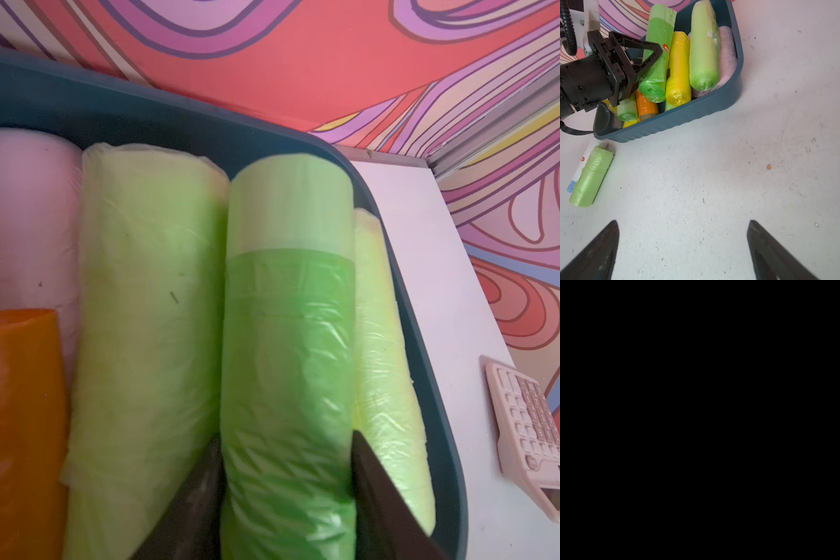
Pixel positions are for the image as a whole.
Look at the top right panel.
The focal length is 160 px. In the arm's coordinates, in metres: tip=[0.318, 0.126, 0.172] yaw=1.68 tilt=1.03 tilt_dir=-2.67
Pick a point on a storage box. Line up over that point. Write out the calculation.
Storage box: at (684, 116)
Going straight down, the gripper lands at: (740, 227)
Offset right in the picture ~ -0.064 m
Offset up in the picture ~ 0.165 m
Picture right, in the arm's axes = (cos(yaw), sin(yaw)) = (cos(1.68), sin(1.68)) = (-0.109, 0.994)
Picture up, in the arm's axes = (-sin(yaw), cos(yaw)) = (-0.994, -0.109)
Move = offset right * picture right + offset up * picture up = -0.064 * (-0.109, 0.994) + 0.165 * (-0.994, -0.109) = (-0.157, -0.082) m
Target = tip + move = (0.318, 0.126) + (-0.157, -0.082) = (0.161, 0.044) m
Distance to move = sqrt((-0.157)**2 + (-0.082)**2) = 0.177 m
Lined up already (within 0.02 m)? 0.177 >= 0.02, so no
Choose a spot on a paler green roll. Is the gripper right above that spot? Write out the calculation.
Paler green roll: at (591, 179)
Going straight down, the gripper lands at: (740, 227)
Offset right in the picture ~ -0.328 m
Offset up in the picture ~ 0.090 m
Picture right, in the arm's axes = (cos(yaw), sin(yaw)) = (cos(1.68), sin(1.68)) = (-0.109, 0.994)
Picture up, in the arm's axes = (-sin(yaw), cos(yaw)) = (-0.994, -0.109)
Move = offset right * picture right + offset up * picture up = -0.328 * (-0.109, 0.994) + 0.090 * (-0.994, -0.109) = (-0.054, -0.336) m
Target = tip + move = (0.318, 0.126) + (-0.054, -0.336) = (0.264, -0.210) m
Distance to move = sqrt((-0.054)**2 + (-0.336)**2) = 0.340 m
Lined up (within 0.02 m)? 0.340 >= 0.02, so no
